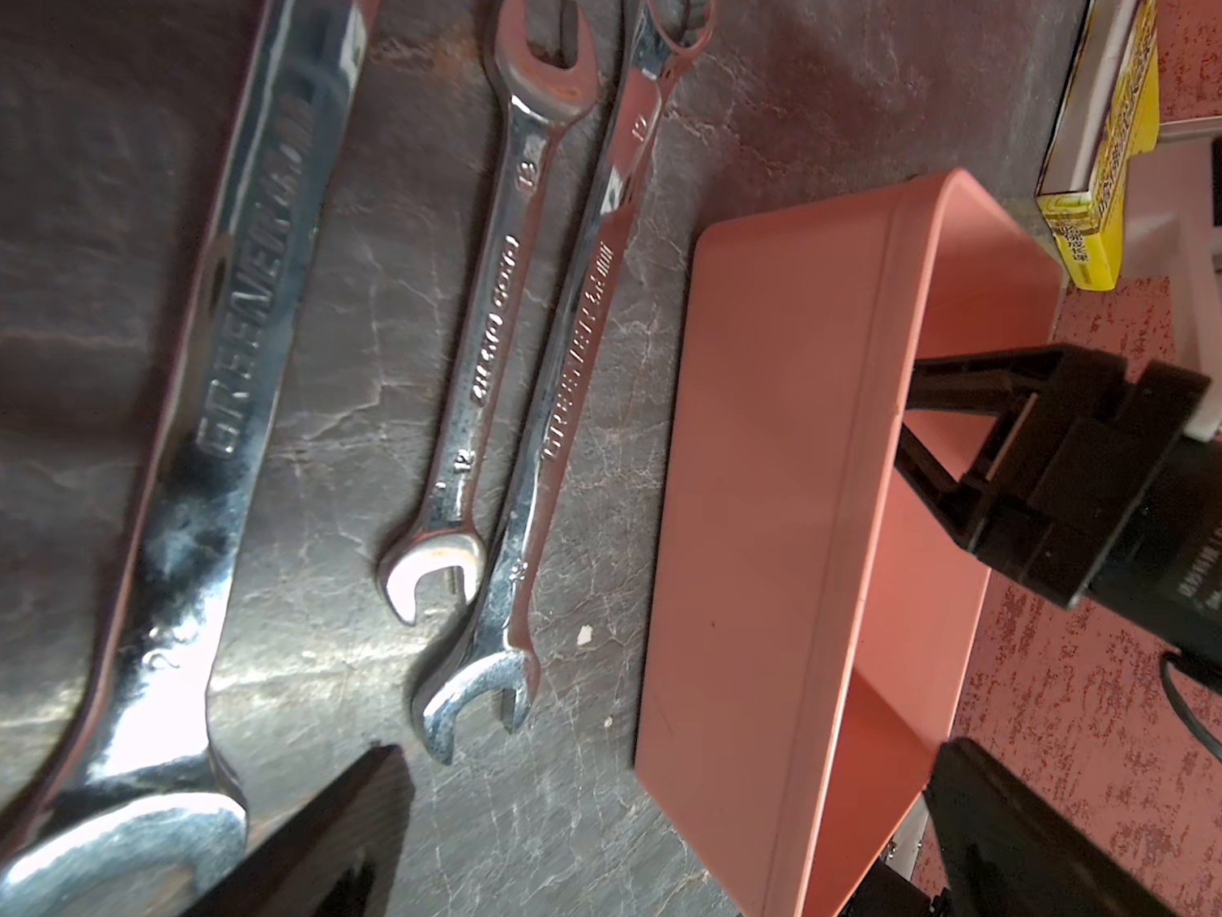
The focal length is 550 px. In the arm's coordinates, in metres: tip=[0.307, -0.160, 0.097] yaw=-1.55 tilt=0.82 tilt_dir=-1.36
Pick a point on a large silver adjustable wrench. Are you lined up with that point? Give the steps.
Large silver adjustable wrench: at (134, 802)
Going straight down, the gripper lands at: (447, 581)
Error right in the image ≈ -0.068 m
Error up in the image ≈ -0.019 m
Image right, in the arm's axes = (cos(yaw), sin(yaw)) = (cos(-1.55), sin(-1.55)) = (0.021, -1.000)
Image up, in the arm's axes = (-sin(yaw), cos(yaw)) = (1.000, 0.021)
Move = error right × image right + error up × image up = -0.068 × (0.021, -1.000) + (-0.019) × (1.000, 0.021) = (-0.020, 0.068) m
Target = tip + move = (0.307, -0.160) + (-0.020, 0.068) = (0.287, -0.092) m
Length of the move = √((-0.020)² + 0.068²) = 0.071 m
Lined up (within 0.02 m)? 0.071 ≥ 0.02, so no
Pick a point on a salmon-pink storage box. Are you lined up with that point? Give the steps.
Salmon-pink storage box: at (819, 596)
Going straight down, the gripper lands at: (447, 581)
Error right in the image ≈ 0.072 m
Error up in the image ≈ -0.005 m
Image right, in the arm's axes = (cos(yaw), sin(yaw)) = (cos(-1.55), sin(-1.55)) = (0.021, -1.000)
Image up, in the arm's axes = (-sin(yaw), cos(yaw)) = (1.000, 0.021)
Move = error right × image right + error up × image up = 0.072 × (0.021, -1.000) + (-0.005) × (1.000, 0.021) = (-0.003, -0.072) m
Target = tip + move = (0.307, -0.160) + (-0.003, -0.072) = (0.304, -0.232) m
Length of the move = √((-0.003)² + (-0.072)²) = 0.072 m
Lined up (within 0.02 m)? 0.072 ≥ 0.02, so no
